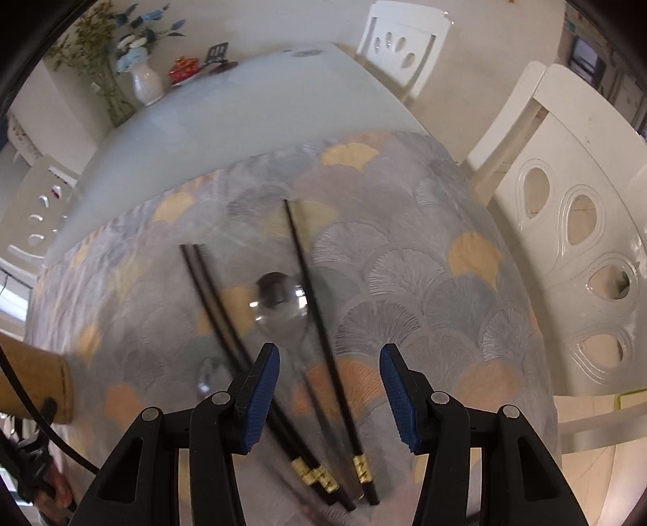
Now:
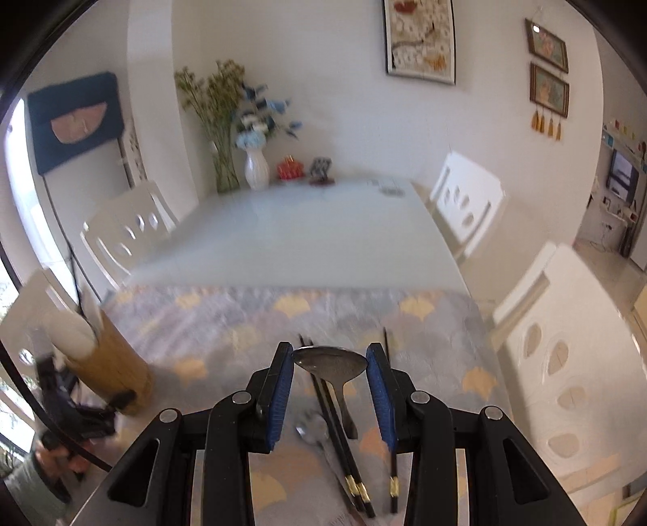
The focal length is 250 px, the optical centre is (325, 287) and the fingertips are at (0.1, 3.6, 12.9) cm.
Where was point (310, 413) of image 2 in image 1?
[216, 363]
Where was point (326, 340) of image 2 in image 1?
[217, 239]
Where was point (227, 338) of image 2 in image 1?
[111, 283]
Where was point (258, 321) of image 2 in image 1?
[138, 246]
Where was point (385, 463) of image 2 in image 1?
[328, 425]
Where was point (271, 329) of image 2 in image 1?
[151, 248]
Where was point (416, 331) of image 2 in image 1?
[354, 187]
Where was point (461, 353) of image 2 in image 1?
[437, 211]
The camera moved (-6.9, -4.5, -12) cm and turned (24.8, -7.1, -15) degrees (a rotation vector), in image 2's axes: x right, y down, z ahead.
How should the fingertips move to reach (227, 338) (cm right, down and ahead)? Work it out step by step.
Match in image 1: (111, 283)
Lens distortion: too large to triangulate
Estimated depth ~ 34.5 cm
Right of the camera ~ -14.5 cm
Down from the camera ~ 7.5 cm
Offset = (right, down, depth) - fingertips = (-14.5, 7.5, 34.5) - (0.1, 3.6, 12.9) = (-14.6, 3.9, 21.6) cm
Would closing now pinch that exact spot? no
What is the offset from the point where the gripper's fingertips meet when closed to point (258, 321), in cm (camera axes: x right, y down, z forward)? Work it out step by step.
Match in image 1: (138, 246)
Lens distortion: too large to triangulate
Estimated depth ~ 36.6 cm
Right of the camera ~ -10.1 cm
Down from the camera ~ 5.2 cm
Offset = (right, down, depth) - fingertips = (-10.1, 5.2, 36.6) - (0.1, 3.6, 12.9) = (-10.2, 1.6, 23.7) cm
Would closing now pinch that exact spot? no
